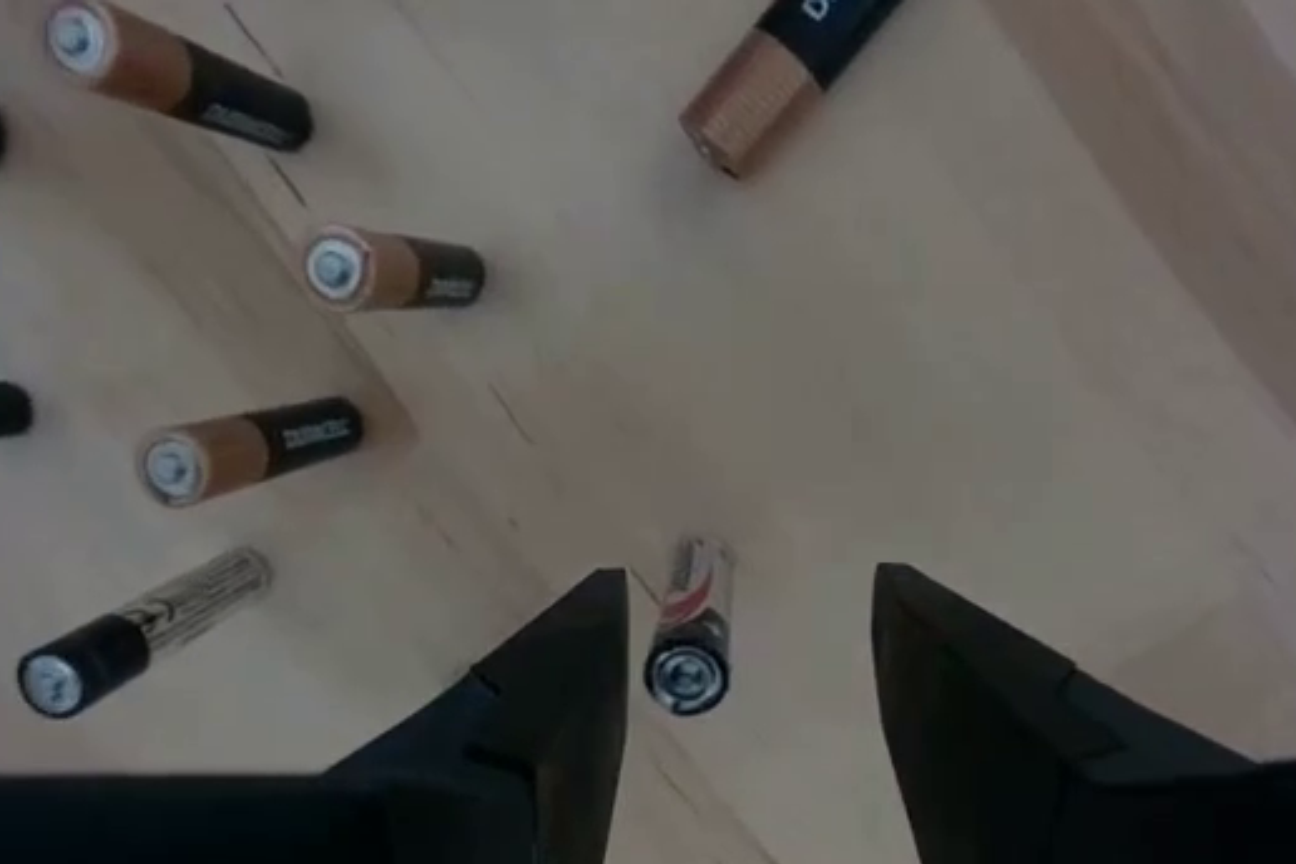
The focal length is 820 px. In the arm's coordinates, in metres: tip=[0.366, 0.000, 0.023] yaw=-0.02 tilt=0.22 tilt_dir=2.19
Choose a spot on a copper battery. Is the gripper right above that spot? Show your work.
Copper battery: at (375, 272)
Going straight down, the gripper lands at: (735, 597)
Error right in the picture ≈ -0.042 m
Error up in the picture ≈ 0.041 m
Picture right, in the arm's axes = (cos(yaw), sin(yaw)) = (cos(-0.02), sin(-0.02)) = (1.000, -0.020)
Picture up, in the arm's axes = (-sin(yaw), cos(yaw)) = (0.020, 1.000)
Move = error right · picture right + error up · picture up = -0.042 · (1.000, -0.020) + 0.041 · (0.020, 1.000) = (-0.041, 0.042) m
New position = tip + move = (0.366, 0.000) + (-0.041, 0.042) = (0.325, 0.042) m
Distance to move = √((-0.041)² + 0.042²) = 0.059 m
Lined up (within 0.02 m)? 0.059 ≥ 0.02, so no
